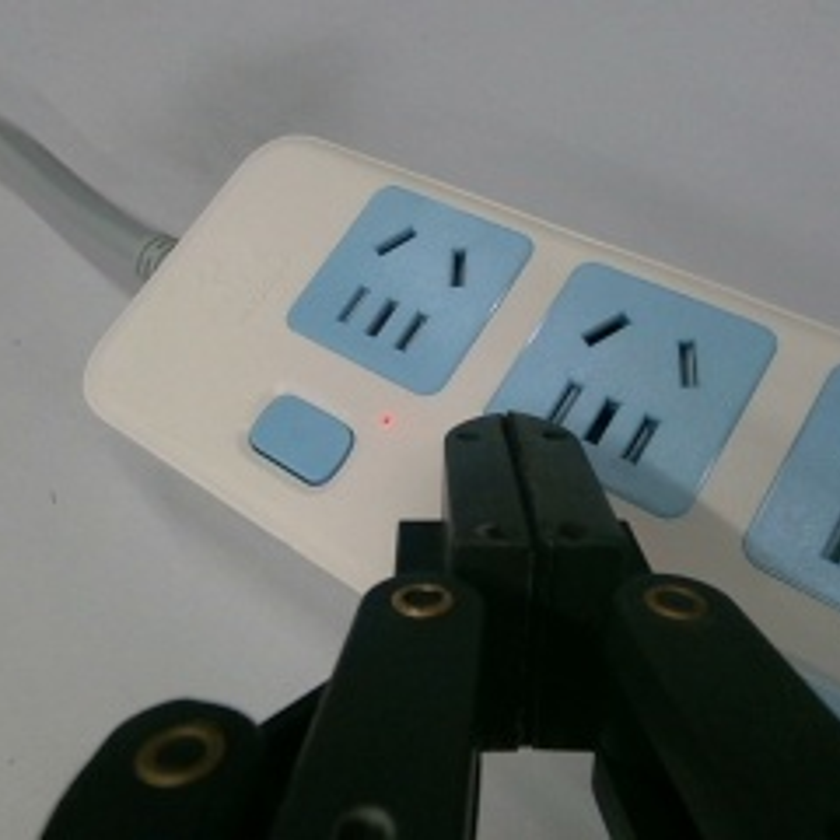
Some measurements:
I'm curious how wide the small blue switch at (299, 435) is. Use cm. A gripper closing on the small blue switch at (299, 435) needs an opening of about 1 cm.
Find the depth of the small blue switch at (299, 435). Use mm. The camera is separated from the small blue switch at (299, 435) by 124 mm.
